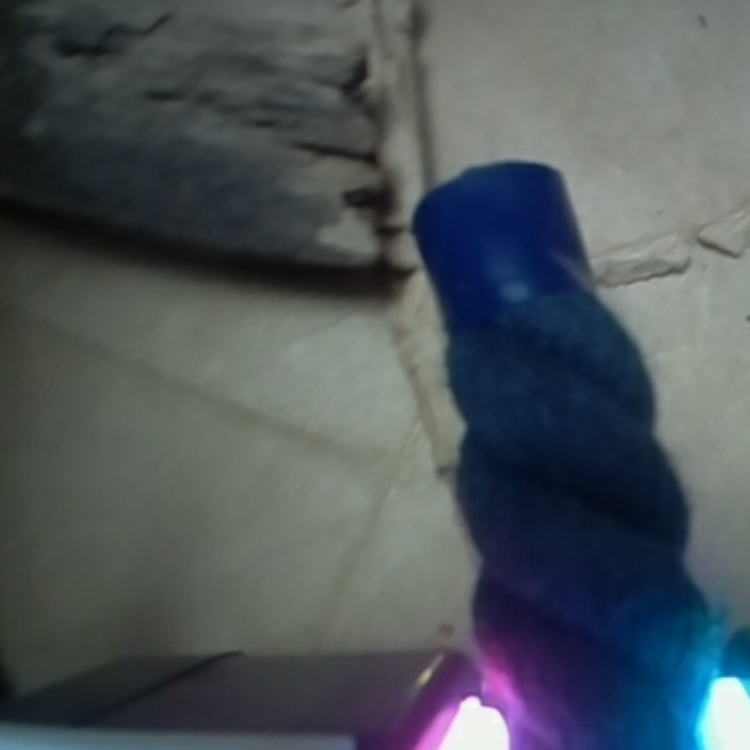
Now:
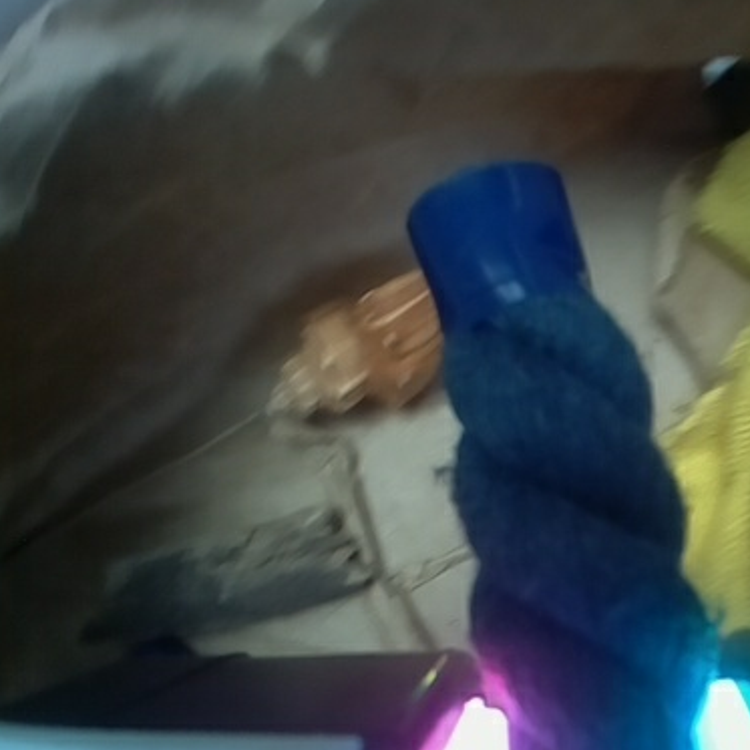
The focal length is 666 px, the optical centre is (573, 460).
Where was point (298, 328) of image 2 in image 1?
out of view
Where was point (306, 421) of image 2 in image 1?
out of view
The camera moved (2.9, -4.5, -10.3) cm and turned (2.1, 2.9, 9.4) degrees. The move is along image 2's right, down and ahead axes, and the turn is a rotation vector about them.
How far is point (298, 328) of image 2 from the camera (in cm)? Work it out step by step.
In image 1: out of view, so can't triangulate
Depth by eye: about 15.8 cm
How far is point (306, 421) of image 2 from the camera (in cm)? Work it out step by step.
In image 1: out of view, so can't triangulate
Depth by eye: about 16.9 cm
